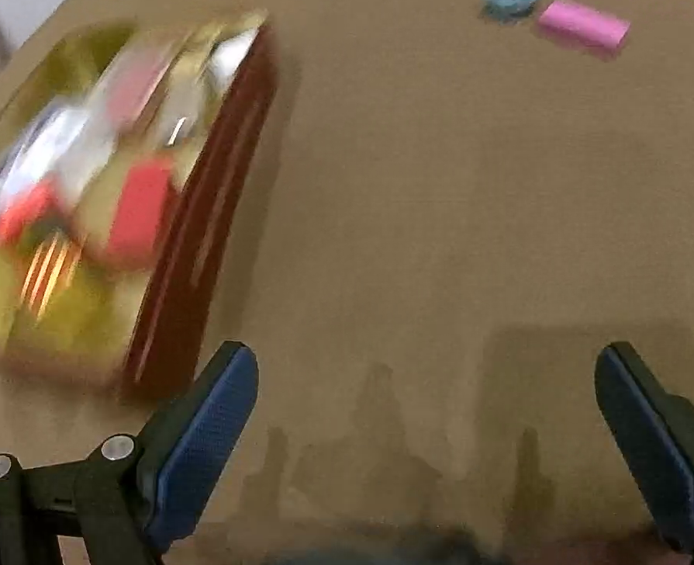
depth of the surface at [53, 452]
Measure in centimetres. 19.0
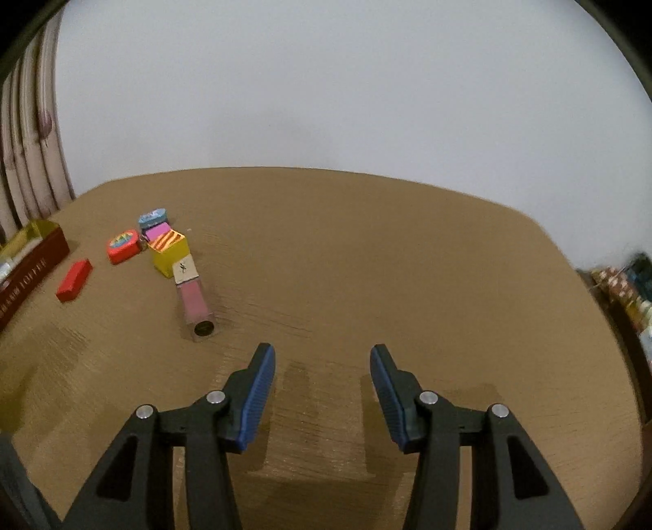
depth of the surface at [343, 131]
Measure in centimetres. 46.4
